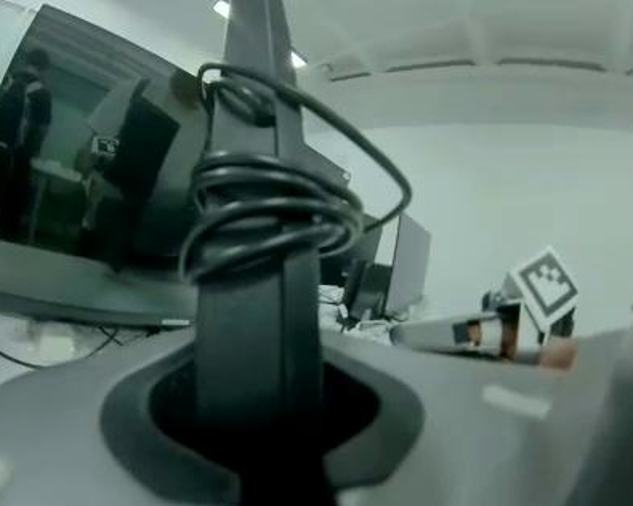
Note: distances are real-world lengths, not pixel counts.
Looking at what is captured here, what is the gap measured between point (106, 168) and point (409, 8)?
3330 millimetres

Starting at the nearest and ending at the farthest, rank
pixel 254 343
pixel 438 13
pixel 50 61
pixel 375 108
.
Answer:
pixel 254 343, pixel 50 61, pixel 438 13, pixel 375 108

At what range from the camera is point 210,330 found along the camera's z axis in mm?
76

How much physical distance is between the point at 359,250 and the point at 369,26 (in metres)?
2.915

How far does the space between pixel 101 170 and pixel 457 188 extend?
286.8 cm

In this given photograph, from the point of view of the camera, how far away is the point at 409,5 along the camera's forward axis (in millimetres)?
1830

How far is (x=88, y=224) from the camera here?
20.3 centimetres

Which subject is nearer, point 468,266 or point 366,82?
point 468,266

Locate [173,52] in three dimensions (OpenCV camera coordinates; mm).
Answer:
(-1538, -2304, 1827)

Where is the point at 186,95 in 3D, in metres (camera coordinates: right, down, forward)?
(-0.160, -0.202, 0.235)

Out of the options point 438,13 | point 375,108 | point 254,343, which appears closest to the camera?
point 254,343

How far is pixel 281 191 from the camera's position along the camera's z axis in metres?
0.085

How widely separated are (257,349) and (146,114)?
29.4 cm

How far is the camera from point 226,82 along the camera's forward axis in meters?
0.082

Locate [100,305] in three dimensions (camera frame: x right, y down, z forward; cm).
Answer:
(-27.7, 8.5, 24.2)

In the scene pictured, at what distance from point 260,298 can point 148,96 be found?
0.292 metres

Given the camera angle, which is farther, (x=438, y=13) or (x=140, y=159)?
(x=438, y=13)

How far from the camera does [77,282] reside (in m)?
0.212

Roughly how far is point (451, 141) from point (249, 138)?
121.79 inches

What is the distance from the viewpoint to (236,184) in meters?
0.081

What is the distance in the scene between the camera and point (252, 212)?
0.079 metres

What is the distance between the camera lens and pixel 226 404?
0.249ft
